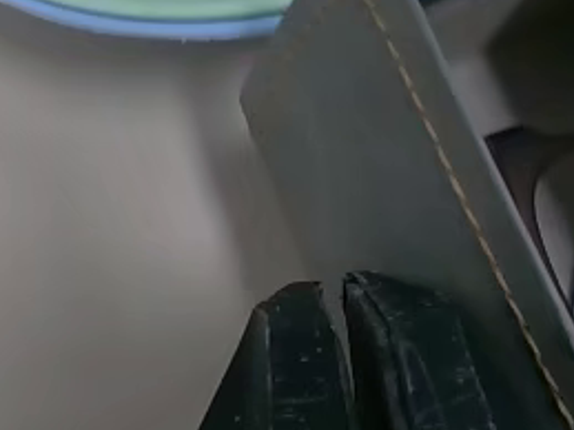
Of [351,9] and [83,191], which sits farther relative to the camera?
[83,191]

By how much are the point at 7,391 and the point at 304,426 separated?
0.106 m

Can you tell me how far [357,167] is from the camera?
4.13 inches

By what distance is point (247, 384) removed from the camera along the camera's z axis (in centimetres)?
7.8

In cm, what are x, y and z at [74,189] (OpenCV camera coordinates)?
(-4.1, -0.5, 16.5)

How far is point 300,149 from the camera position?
0.120 m

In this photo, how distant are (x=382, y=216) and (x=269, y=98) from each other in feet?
0.112

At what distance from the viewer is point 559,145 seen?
0.461 feet

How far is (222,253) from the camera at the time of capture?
0.514ft

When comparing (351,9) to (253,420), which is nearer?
(253,420)

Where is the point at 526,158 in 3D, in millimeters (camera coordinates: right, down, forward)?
(38, -9, 141)

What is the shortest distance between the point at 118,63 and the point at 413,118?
0.300 feet

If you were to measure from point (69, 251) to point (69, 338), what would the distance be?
0.64 inches

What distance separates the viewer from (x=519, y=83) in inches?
5.64

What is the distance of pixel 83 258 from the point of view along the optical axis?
162 mm

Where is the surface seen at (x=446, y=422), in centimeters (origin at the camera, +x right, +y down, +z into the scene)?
(1.3, 1.6, 7.0)

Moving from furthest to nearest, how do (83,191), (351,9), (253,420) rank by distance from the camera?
(83,191)
(351,9)
(253,420)

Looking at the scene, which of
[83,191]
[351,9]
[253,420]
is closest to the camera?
[253,420]

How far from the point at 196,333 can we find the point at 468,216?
80 mm

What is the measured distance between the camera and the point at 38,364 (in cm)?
16.0

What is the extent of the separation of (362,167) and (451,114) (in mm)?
20

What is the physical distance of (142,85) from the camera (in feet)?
0.546
